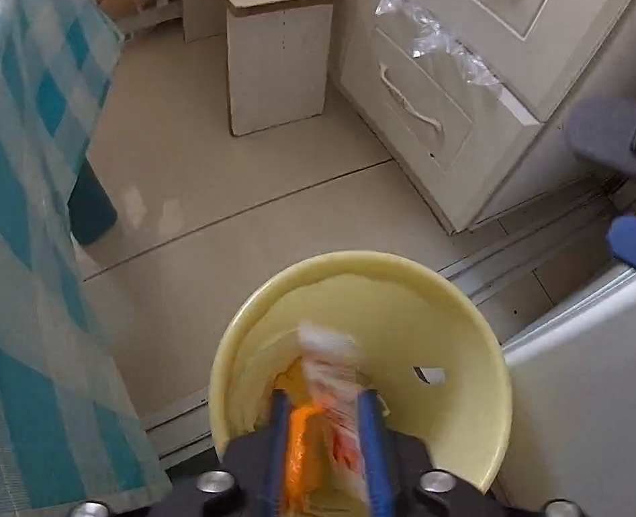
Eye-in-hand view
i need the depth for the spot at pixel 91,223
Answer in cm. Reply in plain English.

From where the picture was taken, the spot at pixel 91,223 is about 52.9 centimetres away.

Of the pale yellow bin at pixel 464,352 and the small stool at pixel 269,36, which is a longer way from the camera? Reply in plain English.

Between the pale yellow bin at pixel 464,352 and the small stool at pixel 269,36, the greater distance from the camera belongs to the small stool.

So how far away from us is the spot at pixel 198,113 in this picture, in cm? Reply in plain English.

In camera coordinates, the spot at pixel 198,113 has a depth of 69.7 centimetres.

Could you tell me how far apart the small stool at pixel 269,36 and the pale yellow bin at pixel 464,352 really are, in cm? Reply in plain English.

The straight-line distance between the small stool at pixel 269,36 and the pale yellow bin at pixel 464,352 is 48.9 centimetres.

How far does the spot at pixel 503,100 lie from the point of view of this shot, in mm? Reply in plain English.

In camera coordinates, the spot at pixel 503,100 has a depth of 377 millimetres.

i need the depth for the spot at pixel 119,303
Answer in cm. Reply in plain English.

The range from the camera to the spot at pixel 119,303 is 52.2 centimetres.

